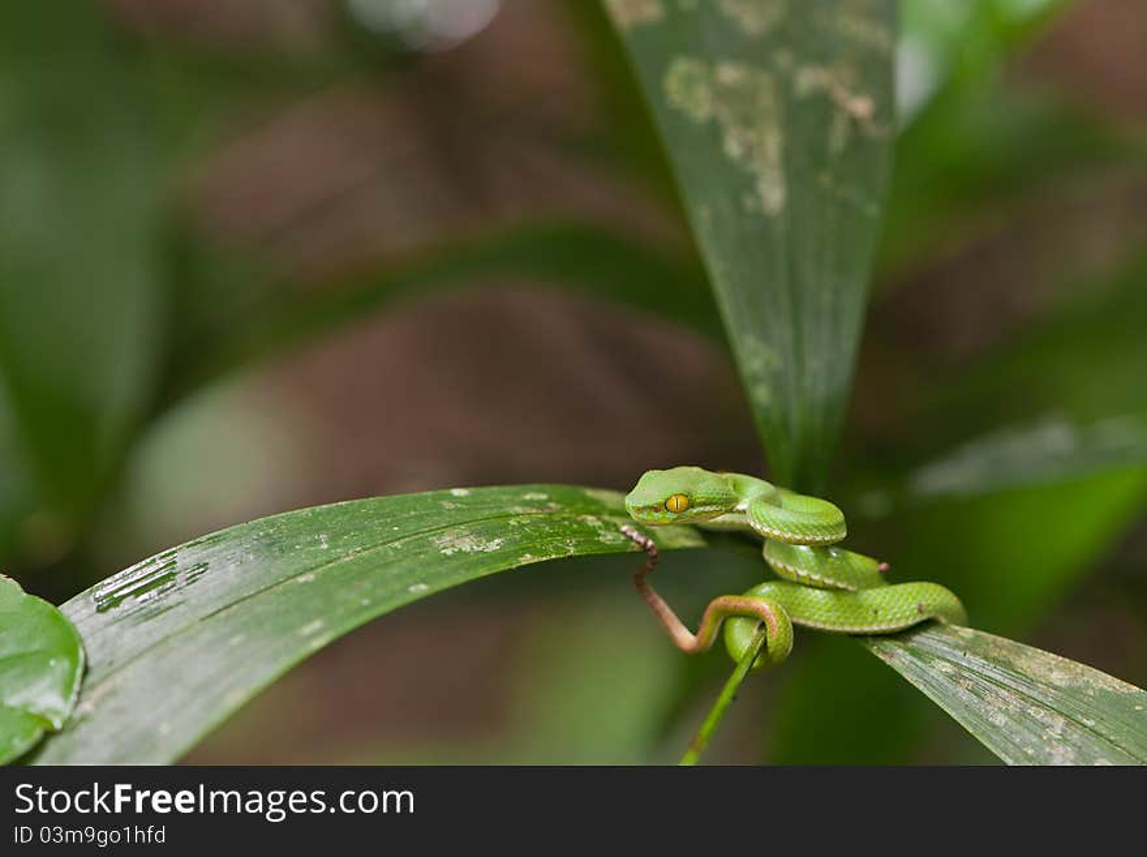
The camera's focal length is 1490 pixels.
camera-to-green stem at column 725, row 698 distance: 13 in
range to the leaf with white spots at column 297, row 600: 12 in
pixel column 38, row 735 range from camera: 11 in
pixel column 17, row 651 depth value: 12 in
distance from camera to pixel column 782, row 325: 15 in
line length the green stem at column 725, row 698 to pixel column 17, row 651: 6 in
depth of pixel column 847, row 193: 16 in
